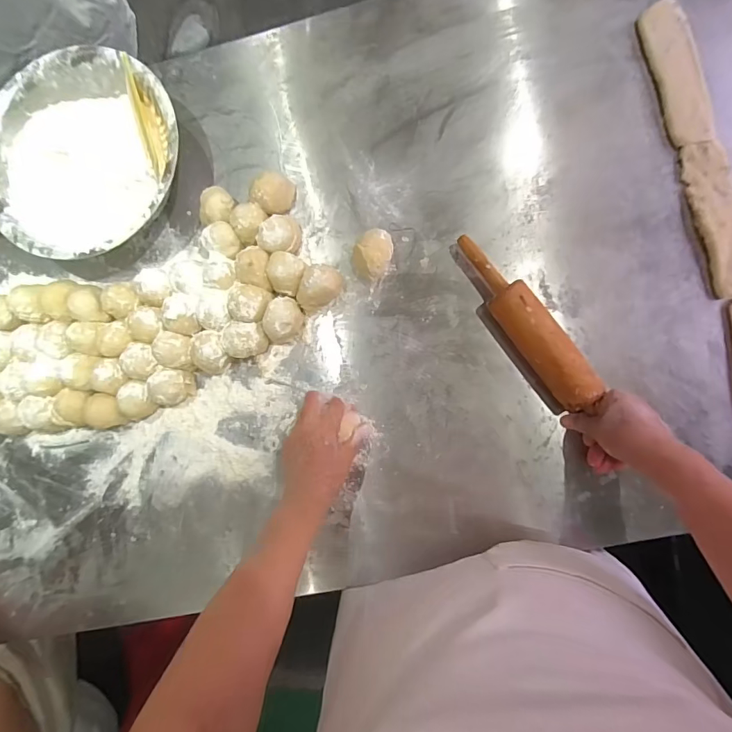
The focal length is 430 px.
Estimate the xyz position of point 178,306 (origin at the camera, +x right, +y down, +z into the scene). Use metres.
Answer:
(-0.248, -0.079, 0.563)

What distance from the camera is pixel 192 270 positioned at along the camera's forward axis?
0.563 m

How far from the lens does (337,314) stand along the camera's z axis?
587 mm

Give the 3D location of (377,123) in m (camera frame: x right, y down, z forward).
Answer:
(0.016, -0.340, 0.597)

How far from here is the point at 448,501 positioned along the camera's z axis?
56.2cm

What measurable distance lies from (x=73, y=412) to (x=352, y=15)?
68.3 centimetres

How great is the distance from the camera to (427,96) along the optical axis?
0.592m

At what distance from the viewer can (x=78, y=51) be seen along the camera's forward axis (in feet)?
1.861

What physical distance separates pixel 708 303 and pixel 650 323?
7.3 centimetres

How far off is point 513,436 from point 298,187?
45.4 cm

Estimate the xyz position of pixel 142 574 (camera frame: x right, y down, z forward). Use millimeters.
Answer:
(-319, 298, 608)

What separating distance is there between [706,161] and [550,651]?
603 mm

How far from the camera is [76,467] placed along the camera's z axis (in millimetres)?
620

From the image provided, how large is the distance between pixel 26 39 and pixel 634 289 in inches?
49.94

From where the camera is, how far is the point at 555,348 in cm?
50.3

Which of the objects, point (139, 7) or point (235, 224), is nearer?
point (235, 224)

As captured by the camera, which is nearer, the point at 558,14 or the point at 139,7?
the point at 558,14

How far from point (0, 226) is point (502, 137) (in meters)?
0.686

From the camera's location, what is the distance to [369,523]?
565 mm

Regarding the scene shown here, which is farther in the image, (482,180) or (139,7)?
(139,7)

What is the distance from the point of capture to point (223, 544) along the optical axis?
58.5cm
